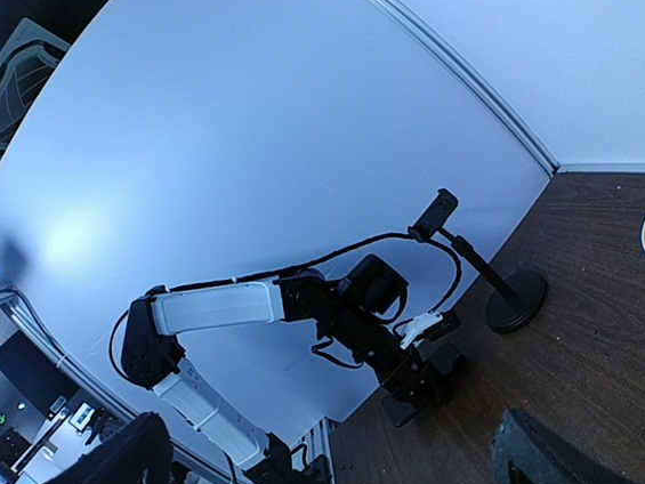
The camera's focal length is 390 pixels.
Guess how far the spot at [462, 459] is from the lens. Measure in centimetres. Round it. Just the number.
41

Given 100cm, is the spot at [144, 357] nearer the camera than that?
Yes

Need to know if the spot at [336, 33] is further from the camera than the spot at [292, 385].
No

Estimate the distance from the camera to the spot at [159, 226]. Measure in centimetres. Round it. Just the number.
70

